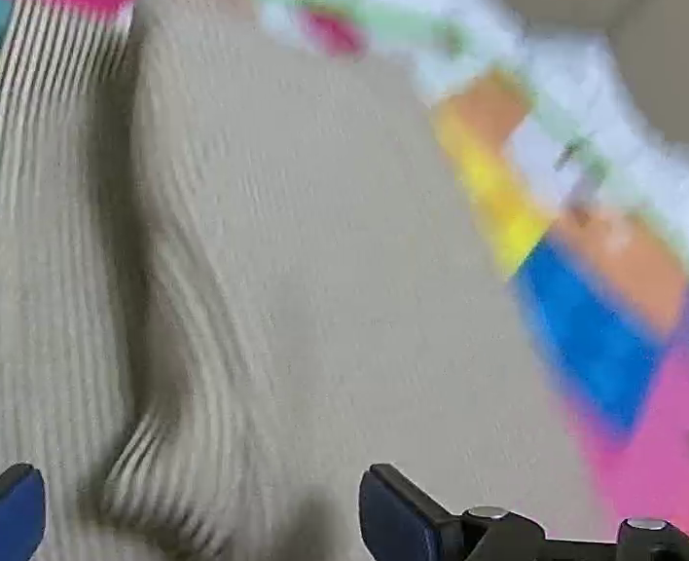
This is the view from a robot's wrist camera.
Operator: How far away from the viewer does the spot at (25, 70) sit? No need to be exact.
Robot: 9in
Operator: Estimate, in the real 3D scene, the distance from the spot at (595, 389) to the spot at (25, 70). No need to be exact.
Robot: 11in
Operator: How far does the spot at (192, 203) lie from the point of view of this shot? No need to be exact.
Robot: 7in
Operator: If I'm looking through this camera, how far away is the spot at (74, 144)? No need to be exact.
Robot: 9in
